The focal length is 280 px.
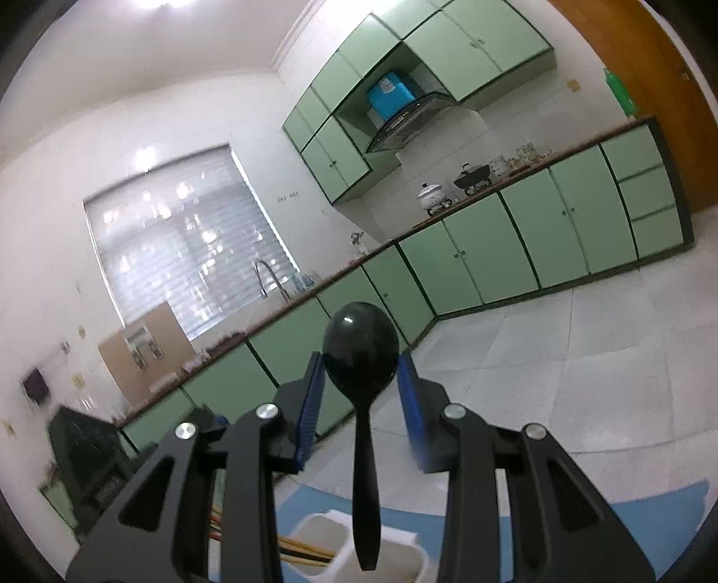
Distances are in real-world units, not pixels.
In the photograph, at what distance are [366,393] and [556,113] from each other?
220.8 centimetres

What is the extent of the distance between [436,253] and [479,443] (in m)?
2.009

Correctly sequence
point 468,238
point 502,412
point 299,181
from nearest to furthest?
1. point 502,412
2. point 468,238
3. point 299,181

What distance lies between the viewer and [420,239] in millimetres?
2013

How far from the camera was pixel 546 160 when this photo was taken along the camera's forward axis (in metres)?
1.160

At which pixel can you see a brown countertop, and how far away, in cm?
[494,188], 144.2 cm

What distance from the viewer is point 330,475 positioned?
3.758 ft

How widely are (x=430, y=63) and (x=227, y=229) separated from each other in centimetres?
193.0

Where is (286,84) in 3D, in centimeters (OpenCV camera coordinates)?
(-92.4, -256.0, 256.9)

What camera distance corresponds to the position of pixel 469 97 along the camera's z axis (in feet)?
4.263

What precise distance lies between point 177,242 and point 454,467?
220.0 centimetres

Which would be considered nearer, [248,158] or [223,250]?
[223,250]

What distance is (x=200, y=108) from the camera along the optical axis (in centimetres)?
192.9

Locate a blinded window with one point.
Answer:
[179,242]

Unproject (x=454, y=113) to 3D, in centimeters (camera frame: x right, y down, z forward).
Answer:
(74.2, -144.4, 176.9)

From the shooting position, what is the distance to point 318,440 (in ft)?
4.728

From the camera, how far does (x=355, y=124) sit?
2.129 m

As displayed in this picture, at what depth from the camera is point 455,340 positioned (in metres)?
1.805

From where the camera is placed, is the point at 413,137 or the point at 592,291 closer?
the point at 592,291
